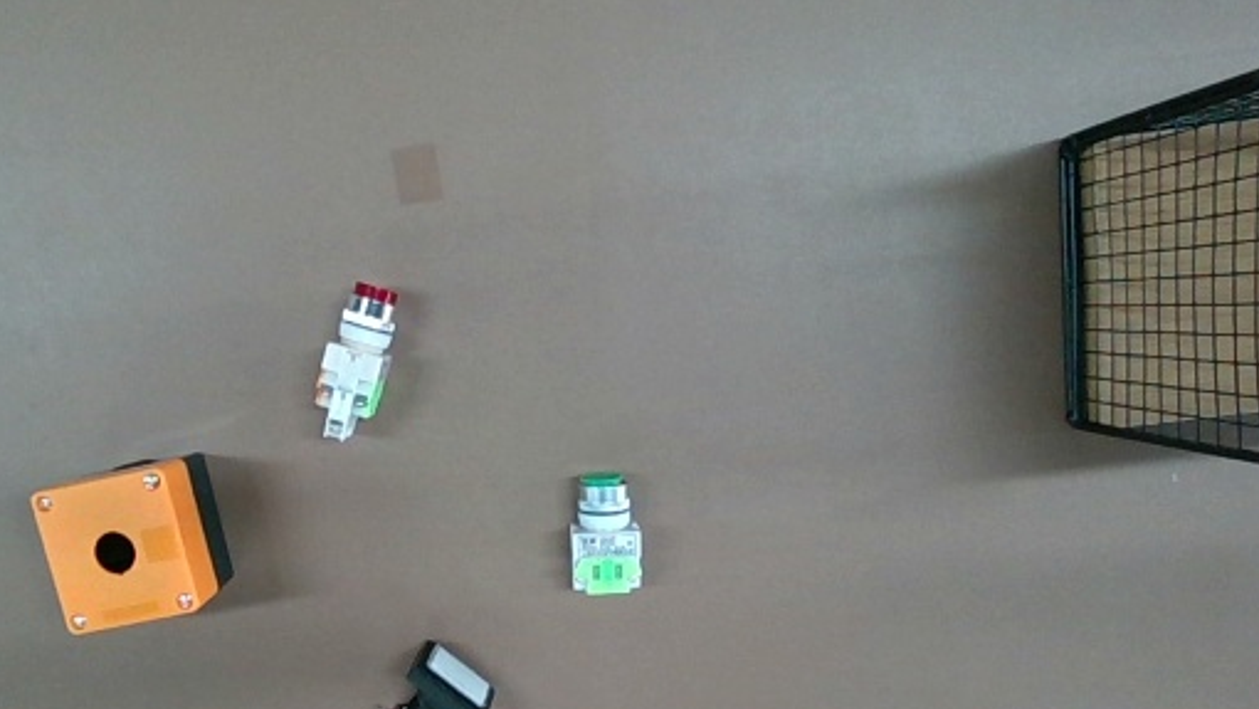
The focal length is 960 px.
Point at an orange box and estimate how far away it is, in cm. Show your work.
Position in the image: (134, 537)
Opposite edges: (49, 567), (222, 524)
Span in pixels = sqrt((222 - 49)**2 + (567 - 524)**2) = 178 px
Physical span ~ 9.1 cm
Distance from the camera = focal length * physical span / span in pixels = 960 * 9.1 / 178 = 49.1 cm
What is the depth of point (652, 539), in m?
0.550
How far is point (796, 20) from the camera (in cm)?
50.1
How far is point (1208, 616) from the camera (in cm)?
55.3
